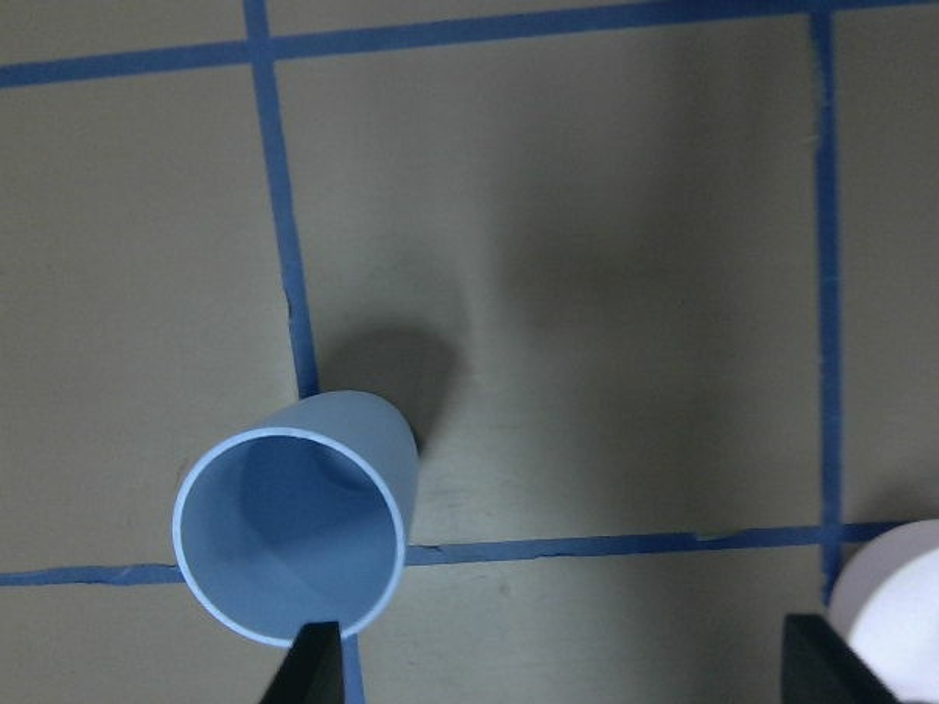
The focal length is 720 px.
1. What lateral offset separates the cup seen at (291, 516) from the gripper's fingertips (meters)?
Left 0.104m.
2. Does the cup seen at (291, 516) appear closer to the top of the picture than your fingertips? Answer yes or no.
Yes.
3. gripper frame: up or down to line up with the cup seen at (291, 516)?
Down.
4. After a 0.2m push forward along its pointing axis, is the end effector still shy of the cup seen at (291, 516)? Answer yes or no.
No.
